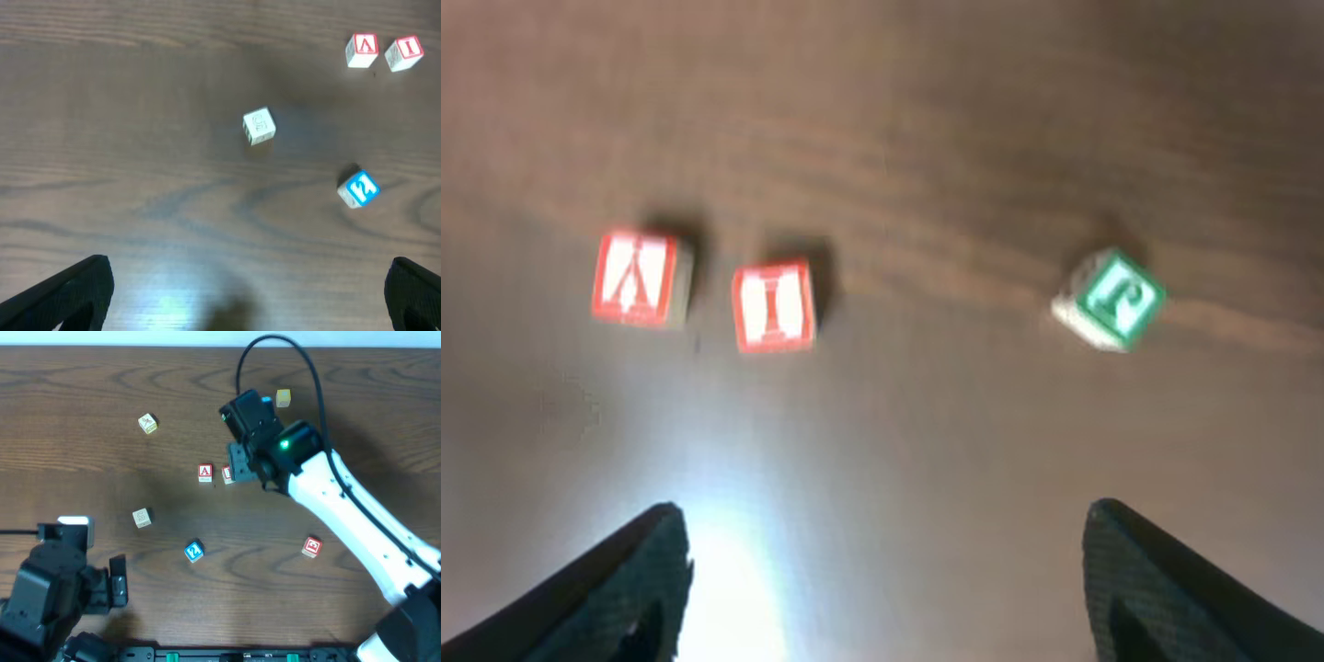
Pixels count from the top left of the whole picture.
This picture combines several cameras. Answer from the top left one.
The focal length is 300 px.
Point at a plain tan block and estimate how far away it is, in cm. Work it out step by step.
Position in the image: (259, 126)
Edge pixels: (244, 132), (273, 120)
Apparent span = √((273 − 244)² + (132 − 120)²) = 31 px
True span ≈ 3.6 cm
Depth = focal length × true span ÷ apparent span = 300 × 3.6 ÷ 31 = 34.8 cm
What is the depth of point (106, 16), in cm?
40.1
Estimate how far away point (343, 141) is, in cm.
37.6
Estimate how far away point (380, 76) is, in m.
0.40
